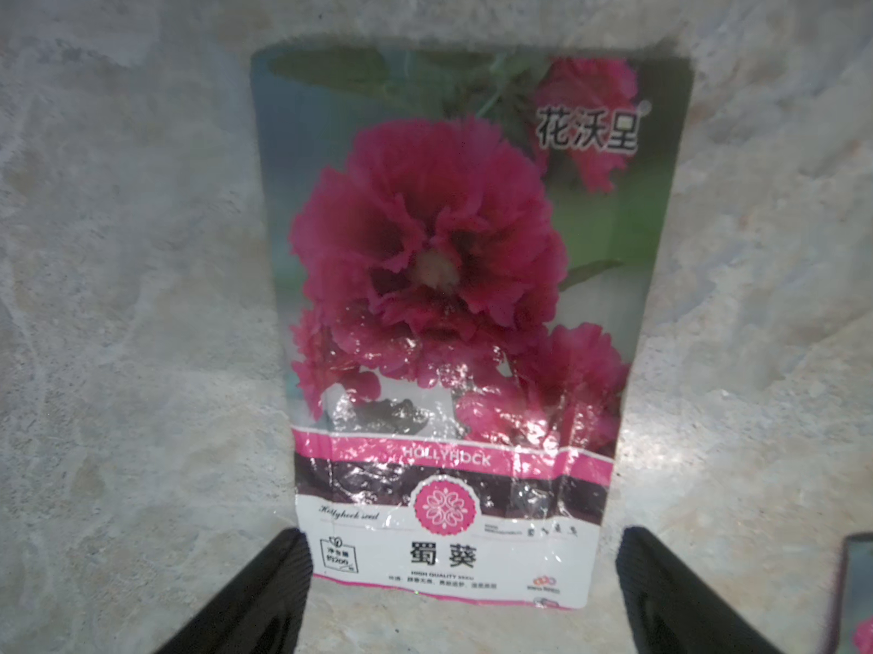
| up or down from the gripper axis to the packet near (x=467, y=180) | up |
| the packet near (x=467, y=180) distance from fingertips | 9.2 centimeters |
